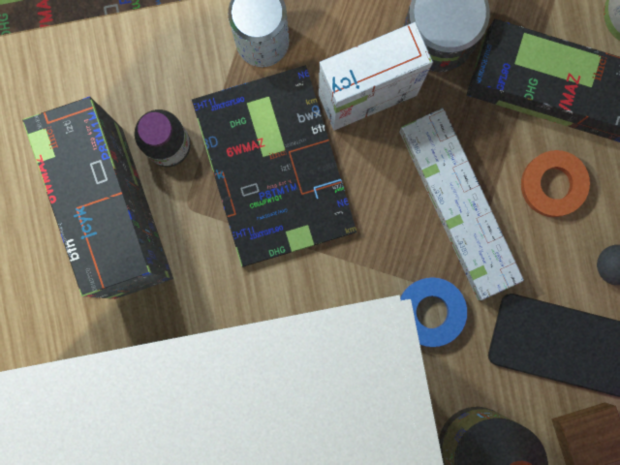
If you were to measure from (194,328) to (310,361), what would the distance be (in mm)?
588

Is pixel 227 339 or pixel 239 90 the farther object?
pixel 239 90

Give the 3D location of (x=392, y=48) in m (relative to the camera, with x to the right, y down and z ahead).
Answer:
(0.071, -0.158, 1.185)

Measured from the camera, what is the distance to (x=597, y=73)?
1.291 meters

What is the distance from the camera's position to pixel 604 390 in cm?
134.1

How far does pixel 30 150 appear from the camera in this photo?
136.5 centimetres

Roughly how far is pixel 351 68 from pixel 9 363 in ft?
1.508

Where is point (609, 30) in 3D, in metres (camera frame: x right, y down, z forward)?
(0.297, -0.200, 1.364)

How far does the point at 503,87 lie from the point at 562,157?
0.346 ft

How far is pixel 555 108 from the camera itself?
129.7 centimetres

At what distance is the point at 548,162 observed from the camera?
52.92 inches

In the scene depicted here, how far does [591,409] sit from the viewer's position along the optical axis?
1.327 meters

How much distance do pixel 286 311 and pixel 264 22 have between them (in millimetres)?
292

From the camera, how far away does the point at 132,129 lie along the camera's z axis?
53.77 inches

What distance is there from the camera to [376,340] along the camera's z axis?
0.779 meters

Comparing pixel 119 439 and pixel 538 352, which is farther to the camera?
pixel 538 352
